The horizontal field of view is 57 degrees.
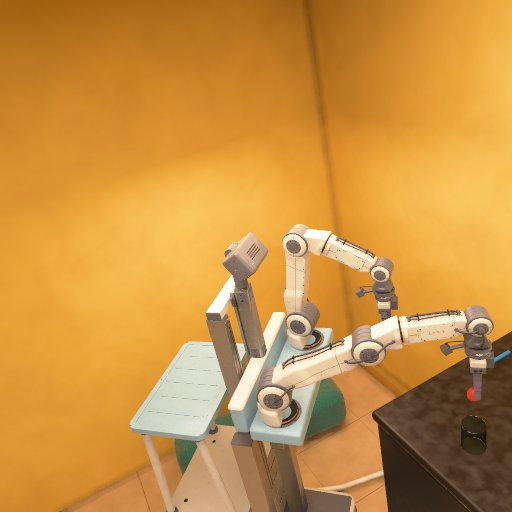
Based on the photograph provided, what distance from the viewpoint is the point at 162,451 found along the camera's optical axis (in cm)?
303.7

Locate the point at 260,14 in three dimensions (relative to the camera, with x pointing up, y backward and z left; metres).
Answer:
(1.227, -2.413, -0.023)

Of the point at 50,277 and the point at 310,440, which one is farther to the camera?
the point at 310,440

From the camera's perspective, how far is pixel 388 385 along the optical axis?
3152 millimetres

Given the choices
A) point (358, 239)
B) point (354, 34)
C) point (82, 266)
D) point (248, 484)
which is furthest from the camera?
point (358, 239)

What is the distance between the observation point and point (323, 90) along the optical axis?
104.51 inches

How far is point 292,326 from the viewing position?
174.6 cm

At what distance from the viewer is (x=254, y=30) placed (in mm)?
2426

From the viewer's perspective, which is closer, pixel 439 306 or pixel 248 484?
pixel 248 484

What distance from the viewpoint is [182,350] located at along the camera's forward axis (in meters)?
2.07

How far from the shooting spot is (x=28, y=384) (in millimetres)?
2506

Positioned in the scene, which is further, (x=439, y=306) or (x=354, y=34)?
(x=439, y=306)

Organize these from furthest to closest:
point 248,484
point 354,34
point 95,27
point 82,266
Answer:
1. point 82,266
2. point 354,34
3. point 95,27
4. point 248,484

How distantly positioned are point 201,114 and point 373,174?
0.96 metres

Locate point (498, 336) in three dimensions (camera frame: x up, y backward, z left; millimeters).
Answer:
(-362, -2138, -1092)

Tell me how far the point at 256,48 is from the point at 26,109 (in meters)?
1.16

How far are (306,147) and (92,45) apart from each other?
1256 millimetres

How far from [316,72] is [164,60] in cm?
86.4

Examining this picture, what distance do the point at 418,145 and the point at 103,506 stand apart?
265.5 cm

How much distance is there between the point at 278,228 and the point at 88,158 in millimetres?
1155

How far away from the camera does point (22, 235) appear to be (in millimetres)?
2257

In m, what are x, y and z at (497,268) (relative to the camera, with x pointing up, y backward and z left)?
(-0.053, -1.998, -1.016)

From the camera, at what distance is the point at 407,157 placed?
2242mm
